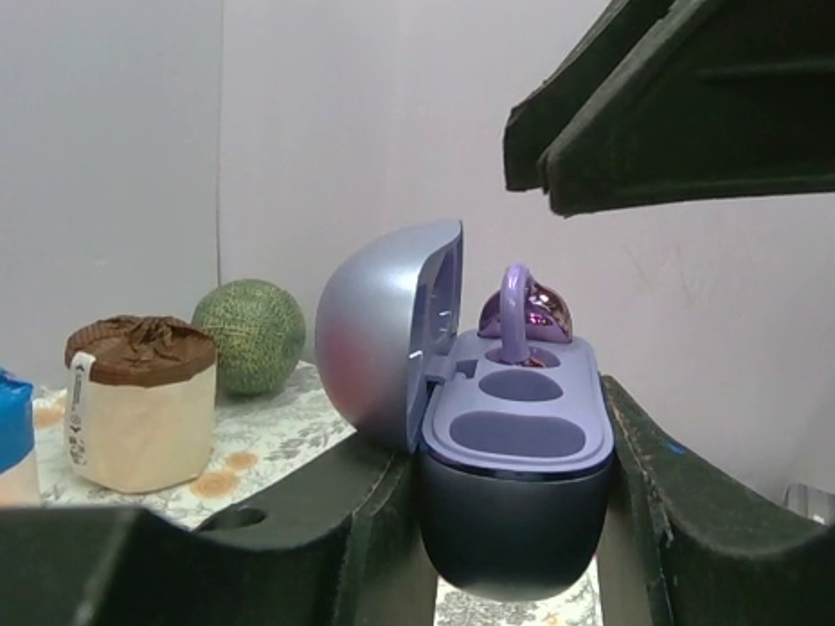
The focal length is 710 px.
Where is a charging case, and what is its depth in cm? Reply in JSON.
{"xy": [510, 439], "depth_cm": 10.0}
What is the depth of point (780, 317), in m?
0.69
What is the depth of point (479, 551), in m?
0.09
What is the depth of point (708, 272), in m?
0.71
